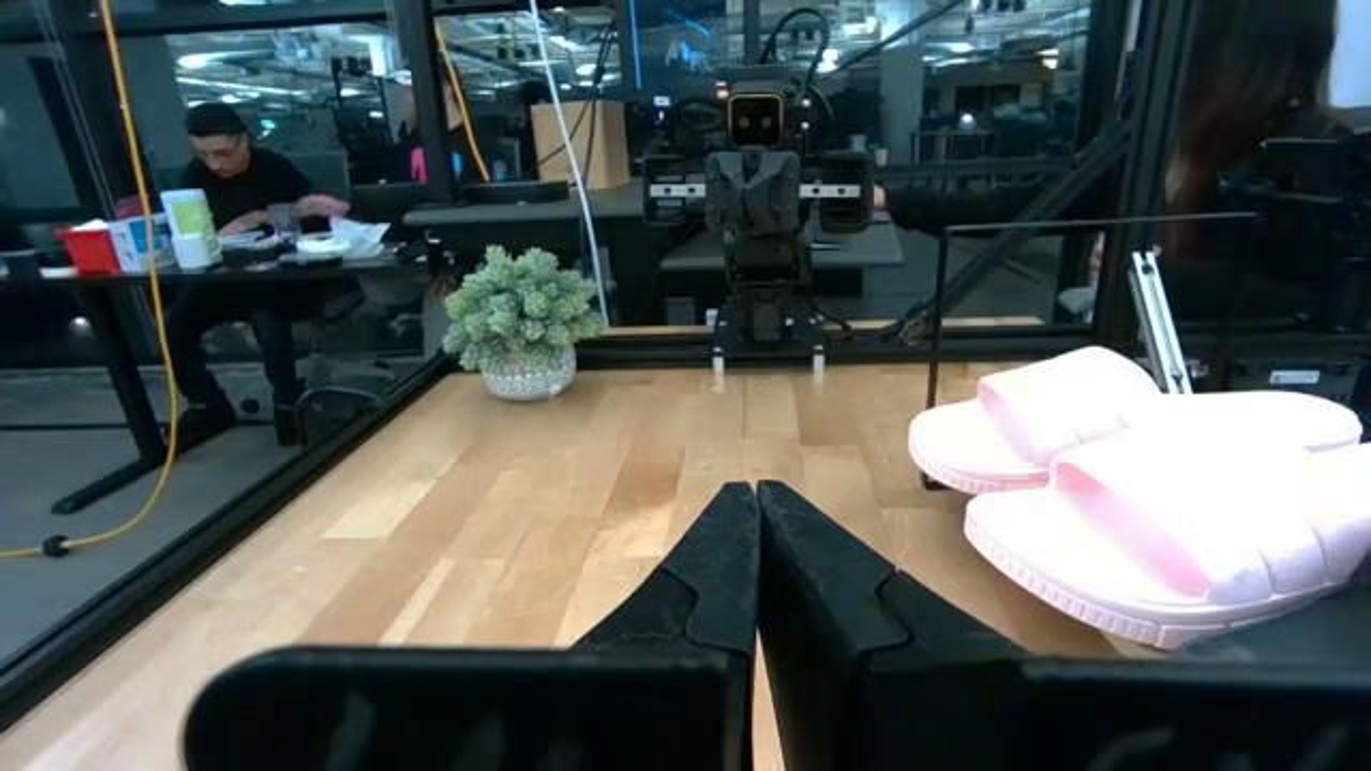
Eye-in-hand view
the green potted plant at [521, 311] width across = 127mm
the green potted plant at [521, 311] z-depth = 632mm
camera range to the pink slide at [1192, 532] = 266mm
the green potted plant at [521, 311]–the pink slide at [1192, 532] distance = 521mm
